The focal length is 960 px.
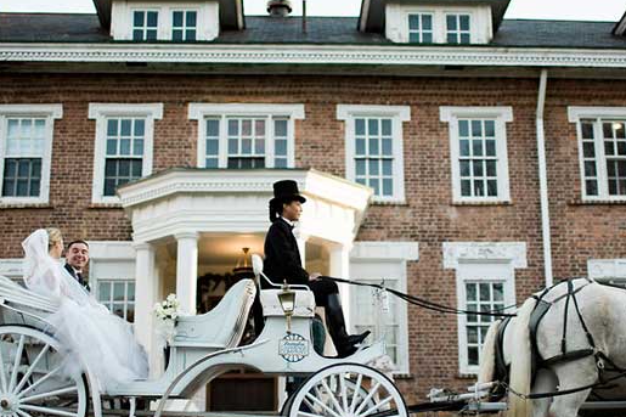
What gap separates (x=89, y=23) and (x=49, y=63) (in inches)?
129

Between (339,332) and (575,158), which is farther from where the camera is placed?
(575,158)

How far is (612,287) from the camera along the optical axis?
27.3 ft

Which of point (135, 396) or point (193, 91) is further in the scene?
point (193, 91)

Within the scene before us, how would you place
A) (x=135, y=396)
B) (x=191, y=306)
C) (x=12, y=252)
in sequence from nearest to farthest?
(x=135, y=396) → (x=191, y=306) → (x=12, y=252)

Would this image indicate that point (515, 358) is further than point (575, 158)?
No

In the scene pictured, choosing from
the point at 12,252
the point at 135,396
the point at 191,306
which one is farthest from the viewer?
the point at 12,252

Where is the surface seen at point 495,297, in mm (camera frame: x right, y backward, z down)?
(3149, -16349, 1533)

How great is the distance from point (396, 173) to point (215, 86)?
3.58m

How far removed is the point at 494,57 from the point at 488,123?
4.06 feet

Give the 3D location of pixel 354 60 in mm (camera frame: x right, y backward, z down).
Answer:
(725, -16684, -2591)

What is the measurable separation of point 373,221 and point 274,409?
3650 mm

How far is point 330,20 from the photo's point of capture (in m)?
20.5

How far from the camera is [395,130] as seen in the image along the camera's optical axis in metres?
17.1

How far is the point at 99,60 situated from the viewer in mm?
16667

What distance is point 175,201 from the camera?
1465 centimetres

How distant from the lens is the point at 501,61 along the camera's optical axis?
16718 millimetres

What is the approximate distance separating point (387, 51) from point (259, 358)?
10.4 m

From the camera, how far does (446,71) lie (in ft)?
56.1

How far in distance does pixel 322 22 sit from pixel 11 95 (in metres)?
6.62

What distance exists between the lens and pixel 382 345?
7.18 m

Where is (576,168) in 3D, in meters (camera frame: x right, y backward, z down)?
(4.73, -16.92, -0.72)

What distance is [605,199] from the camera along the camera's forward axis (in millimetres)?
16702
